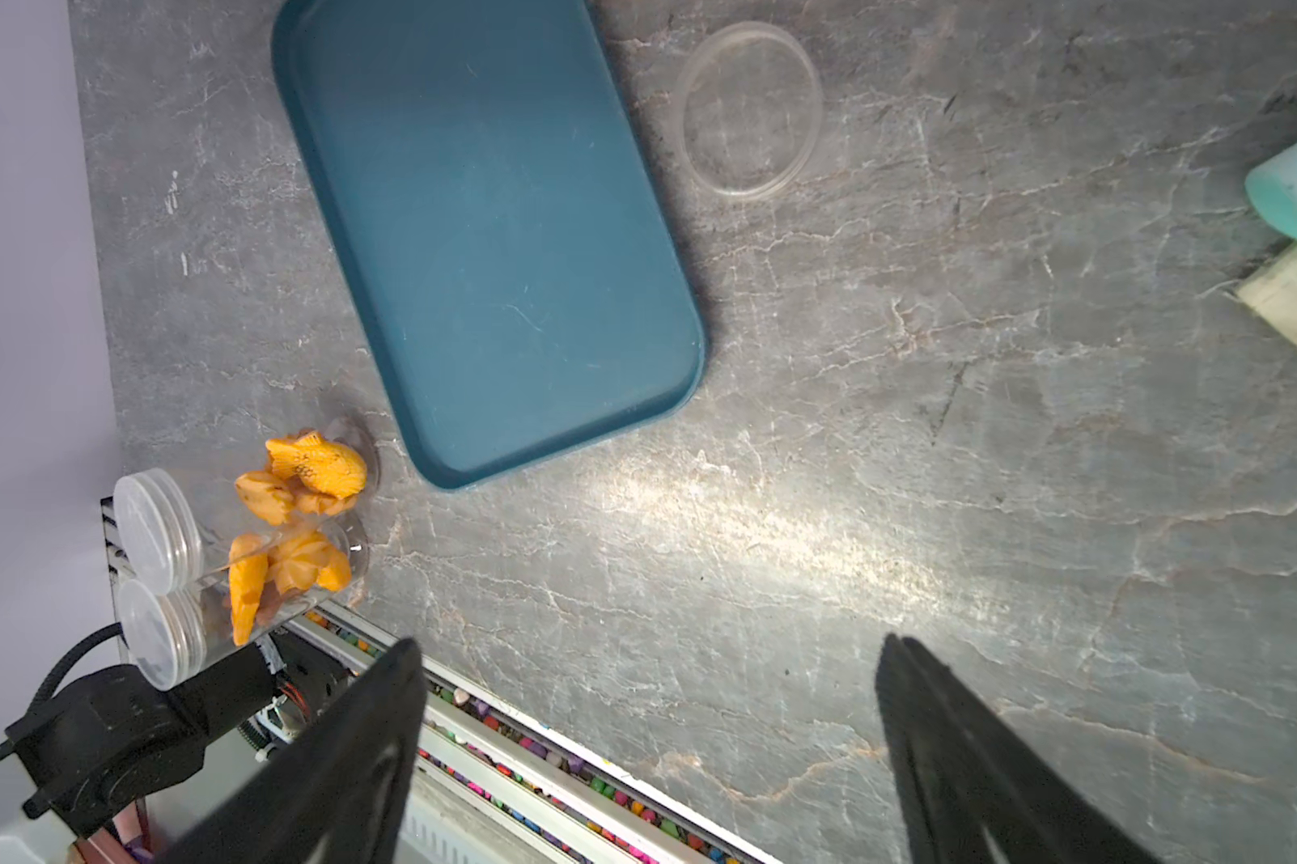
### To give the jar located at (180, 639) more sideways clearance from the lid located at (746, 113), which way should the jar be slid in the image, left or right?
left

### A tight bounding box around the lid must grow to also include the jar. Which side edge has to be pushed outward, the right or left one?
left

